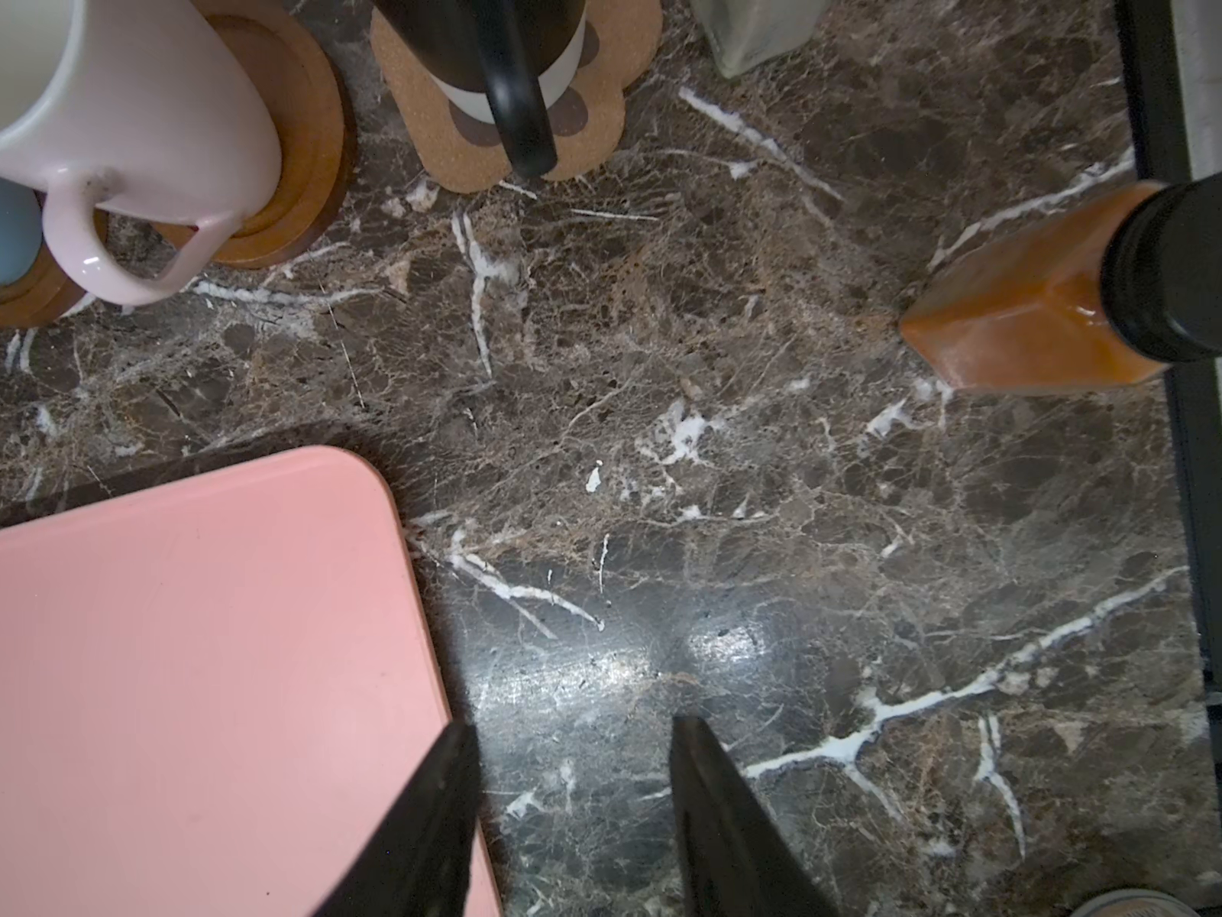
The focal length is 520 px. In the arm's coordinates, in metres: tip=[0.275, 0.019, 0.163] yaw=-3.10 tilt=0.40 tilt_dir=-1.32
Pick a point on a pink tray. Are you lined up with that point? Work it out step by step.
Pink tray: at (145, 708)
Spot straight below the gripper: (598, 541)
Gap right in the picture ≈ -0.238 m
Gap up in the picture ≈ -0.087 m
Picture right, in the arm's axes = (cos(yaw), sin(yaw)) = (cos(-3.10), sin(-3.10)) = (-0.999, -0.042)
Picture up, in the arm's axes = (-sin(yaw), cos(yaw)) = (0.042, -0.999)
Move = gap right * picture right + gap up * picture up = -0.238 * (-0.999, -0.042) + (-0.087) * (0.042, -0.999) = (0.234, 0.097) m
Target = tip + move = (0.275, 0.019) + (0.234, 0.097) = (0.509, 0.116) m
Distance to move = sqrt(0.234^2 + 0.097^2) = 0.253 m
Lined up (within 0.02 m)? 0.253 >= 0.02, so no
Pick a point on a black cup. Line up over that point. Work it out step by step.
Black cup: at (486, 46)
Spot straight below the gripper: (598, 541)
Gap right in the picture ≈ -0.028 m
Gap up in the picture ≈ 0.151 m
Picture right, in the arm's axes = (cos(yaw), sin(yaw)) = (cos(-3.10), sin(-3.10)) = (-0.999, -0.042)
Picture up, in the arm's axes = (-sin(yaw), cos(yaw)) = (0.042, -0.999)
Move = gap right * picture right + gap up * picture up = -0.028 * (-0.999, -0.042) + 0.151 * (0.042, -0.999) = (0.034, -0.150) m
Target = tip + move = (0.275, 0.019) + (0.034, -0.150) = (0.309, -0.131) m
Distance to move = sqrt(0.034^2 + (-0.150)^2) = 0.154 m
Already lined up (within 0.02 m)? 0.154 >= 0.02, so no
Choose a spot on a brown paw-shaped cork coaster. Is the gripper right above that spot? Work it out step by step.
Brown paw-shaped cork coaster: at (456, 144)
Spot straight below the gripper: (598, 541)
Gap right in the picture ≈ -0.064 m
Gap up in the picture ≈ 0.170 m
Picture right, in the arm's axes = (cos(yaw), sin(yaw)) = (cos(-3.10), sin(-3.10)) = (-0.999, -0.042)
Picture up, in the arm's axes = (-sin(yaw), cos(yaw)) = (0.042, -0.999)
Move = gap right * picture right + gap up * picture up = -0.064 * (-0.999, -0.042) + 0.170 * (0.042, -0.999) = (0.071, -0.167) m
Target = tip + move = (0.275, 0.019) + (0.071, -0.167) = (0.346, -0.148) m
Distance to move = sqrt(0.071^2 + (-0.167)^2) = 0.181 m
Lined up (within 0.02 m)? 0.181 >= 0.02, so no
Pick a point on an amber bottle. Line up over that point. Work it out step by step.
Amber bottle: at (1153, 278)
Spot straight below the gripper: (598, 541)
Gap right in the picture ≈ 0.139 m
Gap up in the picture ≈ 0.087 m
Picture right, in the arm's axes = (cos(yaw), sin(yaw)) = (cos(-3.10), sin(-3.10)) = (-0.999, -0.042)
Picture up, in the arm's axes = (-sin(yaw), cos(yaw)) = (0.042, -0.999)
Move = gap right * picture right + gap up * picture up = 0.139 * (-0.999, -0.042) + 0.087 * (0.042, -0.999) = (-0.135, -0.093) m
Target = tip + move = (0.275, 0.019) + (-0.135, -0.093) = (0.140, -0.074) m
Distance to move = sqrt((-0.135)^2 + (-0.093)^2) = 0.164 m
Already lined up (within 0.02 m)? 0.164 >= 0.02, so no
